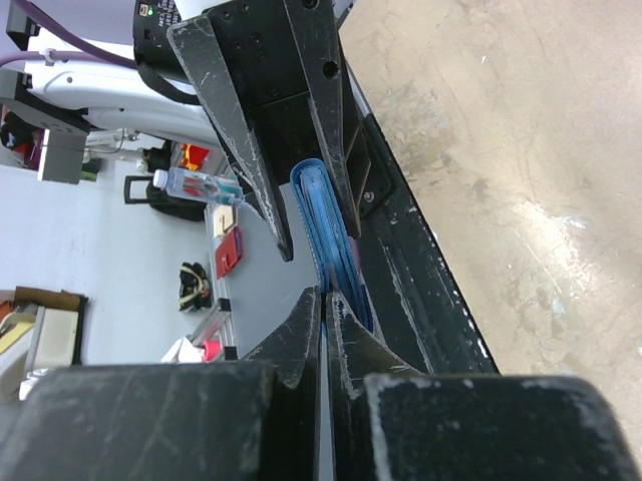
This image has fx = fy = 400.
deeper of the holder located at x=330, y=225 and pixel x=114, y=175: pixel x=114, y=175
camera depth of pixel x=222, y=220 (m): 0.9
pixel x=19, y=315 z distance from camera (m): 2.1
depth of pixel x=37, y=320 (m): 2.2
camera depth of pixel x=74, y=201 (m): 2.7
